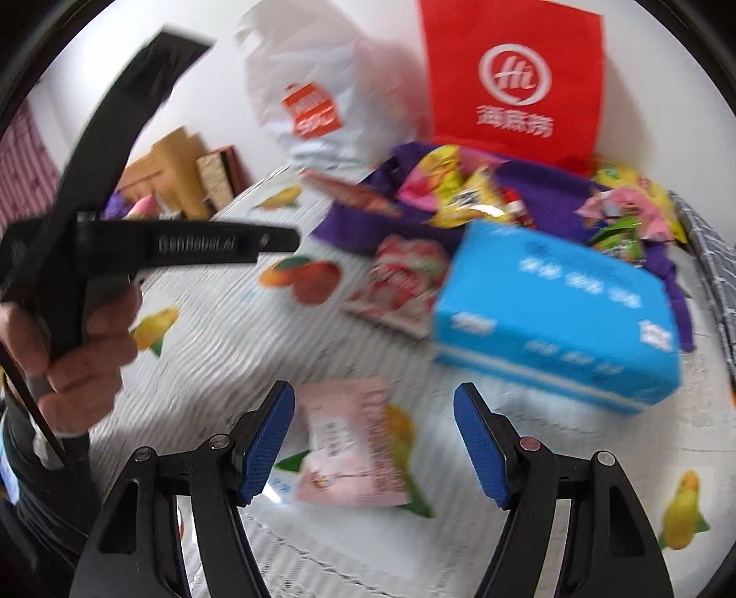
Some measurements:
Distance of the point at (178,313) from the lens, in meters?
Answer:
0.240 m
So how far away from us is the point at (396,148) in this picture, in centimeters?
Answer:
33.7 cm
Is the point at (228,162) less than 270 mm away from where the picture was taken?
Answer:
no
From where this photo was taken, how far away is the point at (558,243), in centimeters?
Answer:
14.4 cm
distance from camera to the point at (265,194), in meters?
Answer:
0.384 m
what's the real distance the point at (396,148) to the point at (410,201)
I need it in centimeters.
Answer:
12.0 cm
